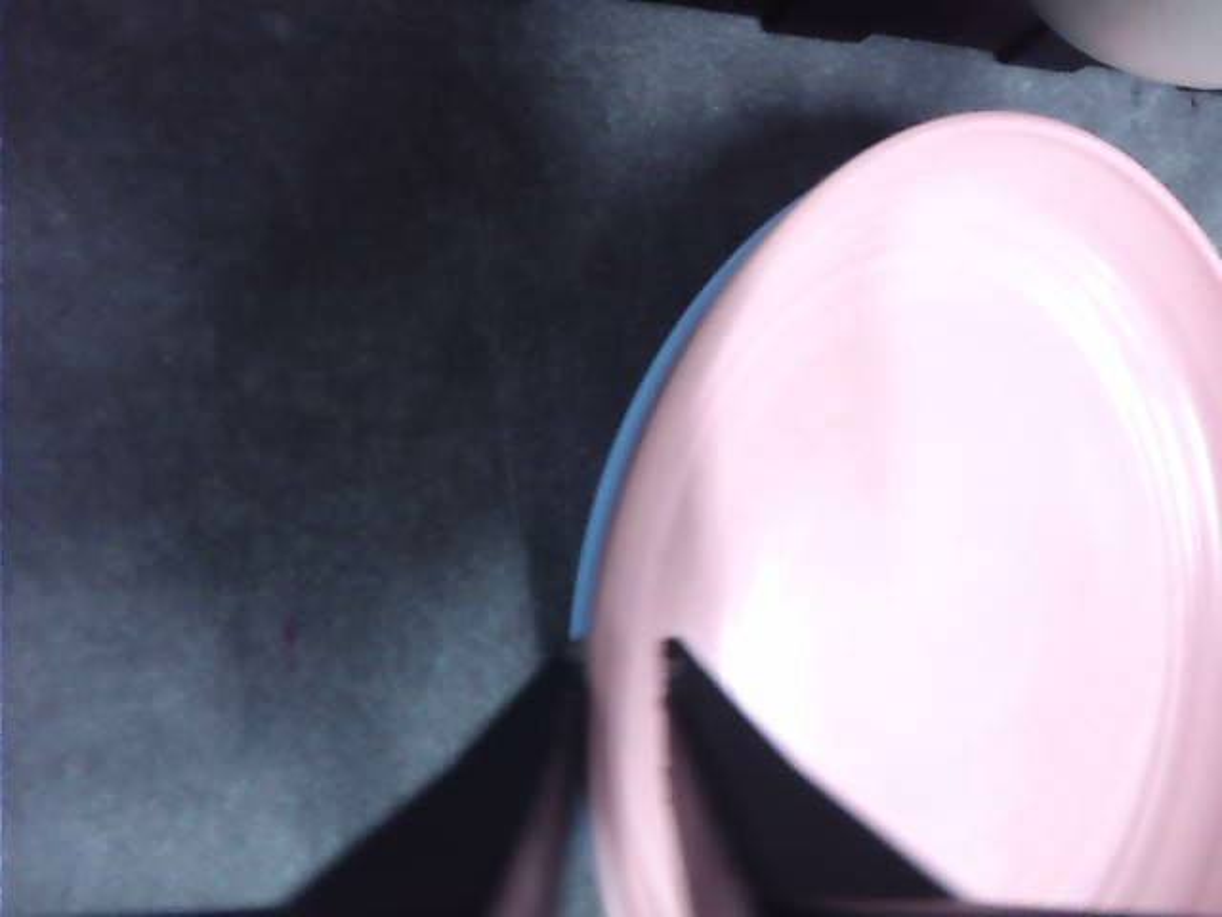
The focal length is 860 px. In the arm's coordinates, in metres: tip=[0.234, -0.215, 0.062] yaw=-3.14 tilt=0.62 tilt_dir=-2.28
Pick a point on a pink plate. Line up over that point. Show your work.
Pink plate: pixel (919, 507)
Going straight down, the gripper lands at: (632, 667)
Gap right in the image: about 0.087 m
Gap up in the image: about 0.026 m
Image right, in the arm's axes = (cos(yaw), sin(yaw)) = (cos(-3.14), sin(-3.14)) = (-1.000, -0.002)
Image up, in the arm's axes = (-sin(yaw), cos(yaw)) = (0.002, -1.000)
Move = gap right * image right + gap up * image up = 0.087 * (-1.000, -0.002) + 0.026 * (0.002, -1.000) = (-0.087, -0.026) m
New position = tip + move = (0.234, -0.215) + (-0.087, -0.026) = (0.147, -0.241) m
Distance to move = sqrt((-0.087)^2 + (-0.026)^2) = 0.091 m
Already lined up (within 0.02 m)? 0.091 >= 0.02, so no
